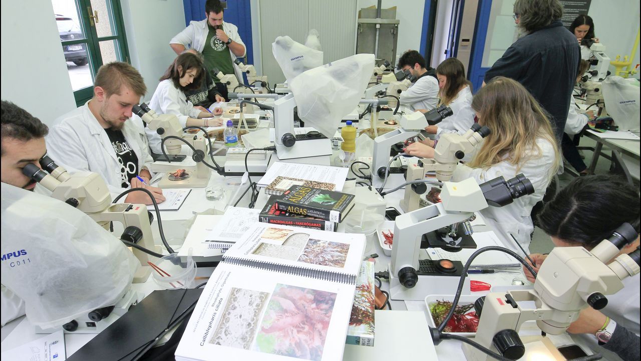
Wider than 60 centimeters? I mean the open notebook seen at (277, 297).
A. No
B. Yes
A
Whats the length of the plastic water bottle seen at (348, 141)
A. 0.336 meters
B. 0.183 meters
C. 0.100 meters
B
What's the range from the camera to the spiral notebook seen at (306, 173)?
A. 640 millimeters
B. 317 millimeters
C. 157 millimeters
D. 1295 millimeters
D
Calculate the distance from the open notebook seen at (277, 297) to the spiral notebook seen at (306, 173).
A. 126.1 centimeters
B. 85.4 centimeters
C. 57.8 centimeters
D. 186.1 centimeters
C
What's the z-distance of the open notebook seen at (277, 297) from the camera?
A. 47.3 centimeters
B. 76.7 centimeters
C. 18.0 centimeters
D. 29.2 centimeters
B
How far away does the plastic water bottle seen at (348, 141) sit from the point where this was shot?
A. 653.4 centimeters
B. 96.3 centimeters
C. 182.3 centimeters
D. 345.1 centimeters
C
